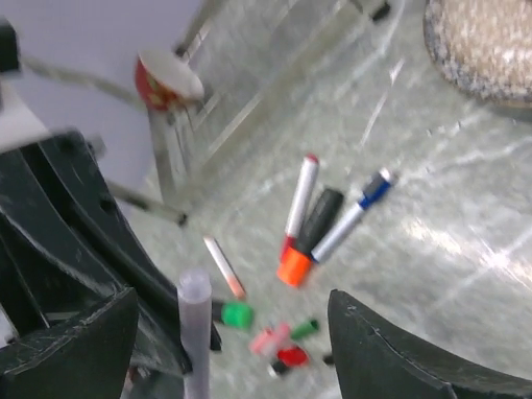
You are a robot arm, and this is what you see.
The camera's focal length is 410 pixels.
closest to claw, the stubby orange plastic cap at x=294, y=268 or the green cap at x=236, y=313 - the stubby orange plastic cap
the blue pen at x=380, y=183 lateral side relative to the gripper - right
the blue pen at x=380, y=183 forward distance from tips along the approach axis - 20 cm
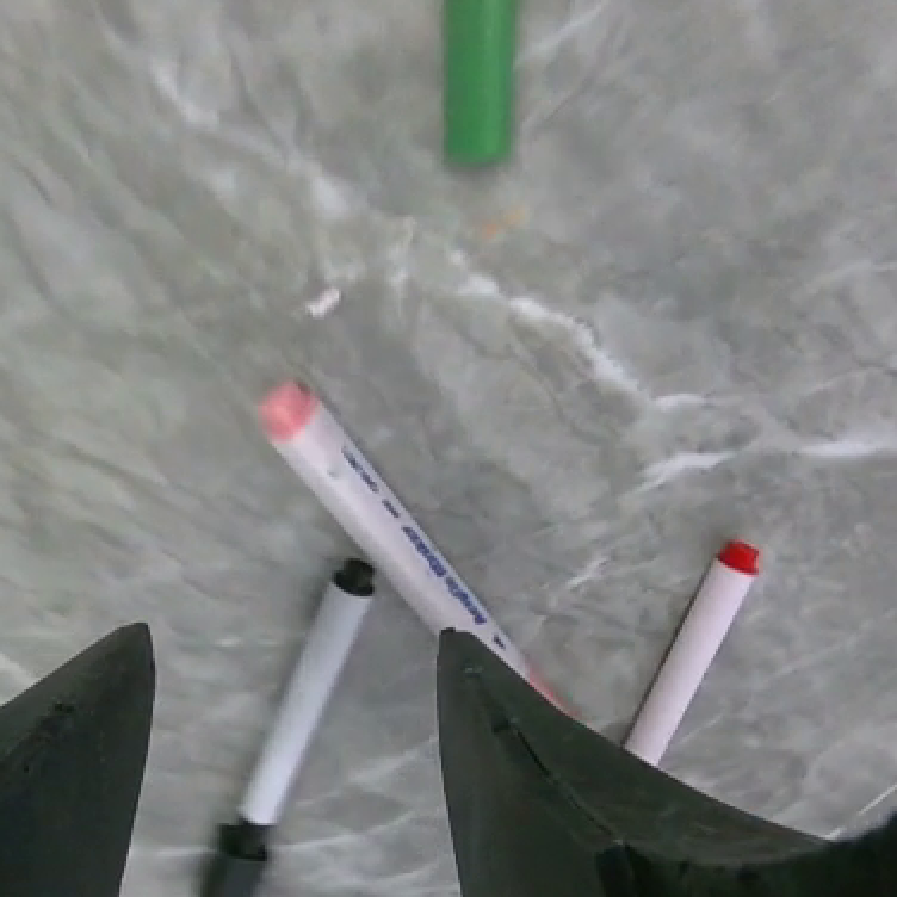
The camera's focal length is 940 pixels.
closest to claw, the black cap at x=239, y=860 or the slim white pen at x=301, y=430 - the slim white pen
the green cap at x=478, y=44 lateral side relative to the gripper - right
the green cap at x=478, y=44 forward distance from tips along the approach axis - 9 cm
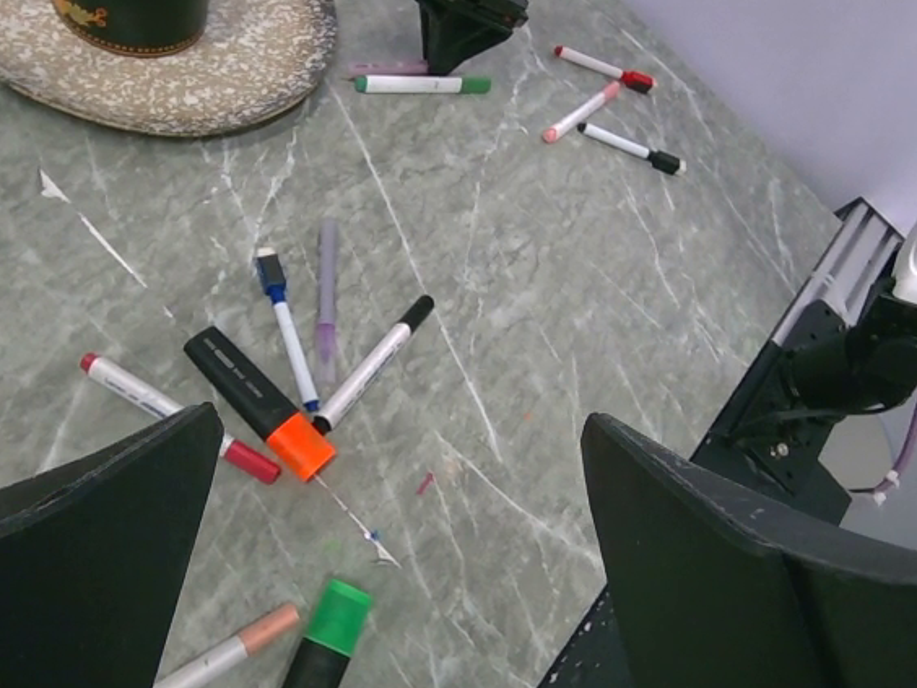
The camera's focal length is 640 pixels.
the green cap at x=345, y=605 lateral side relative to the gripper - left
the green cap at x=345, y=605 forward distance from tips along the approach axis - 3 cm
